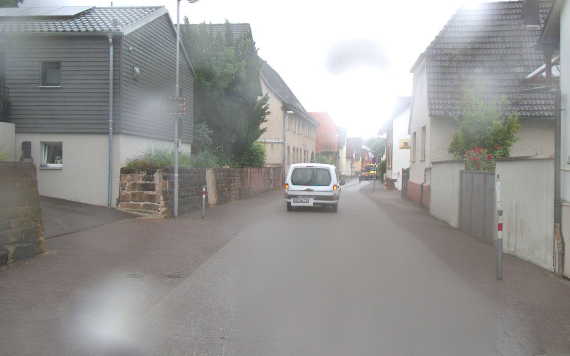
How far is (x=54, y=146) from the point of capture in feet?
52.9

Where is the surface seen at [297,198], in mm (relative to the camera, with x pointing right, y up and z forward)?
(381, -595, 16196)

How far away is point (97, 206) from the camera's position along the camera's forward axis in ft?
51.3

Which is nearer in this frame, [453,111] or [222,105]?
[453,111]

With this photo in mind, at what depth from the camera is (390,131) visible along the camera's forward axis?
43.4 m

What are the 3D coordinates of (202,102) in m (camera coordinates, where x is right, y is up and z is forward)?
(-3.76, 3.32, 24.09)

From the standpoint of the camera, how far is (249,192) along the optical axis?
1118 inches

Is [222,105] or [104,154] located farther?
[222,105]

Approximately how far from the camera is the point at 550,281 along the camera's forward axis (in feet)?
23.1

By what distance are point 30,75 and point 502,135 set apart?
48.0 ft

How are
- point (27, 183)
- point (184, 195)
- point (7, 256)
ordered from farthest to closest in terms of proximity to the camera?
point (184, 195) → point (27, 183) → point (7, 256)

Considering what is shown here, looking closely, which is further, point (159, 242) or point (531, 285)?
point (159, 242)

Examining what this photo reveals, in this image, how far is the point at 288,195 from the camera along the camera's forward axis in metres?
16.2

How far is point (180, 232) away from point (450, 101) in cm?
1177

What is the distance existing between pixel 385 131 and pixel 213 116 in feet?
89.0

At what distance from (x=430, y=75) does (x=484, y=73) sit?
6.83 feet

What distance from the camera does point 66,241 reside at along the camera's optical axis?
10.5 meters

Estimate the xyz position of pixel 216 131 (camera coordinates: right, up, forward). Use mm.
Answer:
(-3164, 2078, 24444)

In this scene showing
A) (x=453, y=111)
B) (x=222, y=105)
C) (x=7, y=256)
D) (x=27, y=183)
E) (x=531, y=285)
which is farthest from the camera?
(x=222, y=105)

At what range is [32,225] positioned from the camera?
8578 millimetres

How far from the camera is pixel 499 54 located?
67.3ft

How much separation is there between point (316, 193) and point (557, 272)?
8990 mm

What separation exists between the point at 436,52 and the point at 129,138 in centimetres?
1250
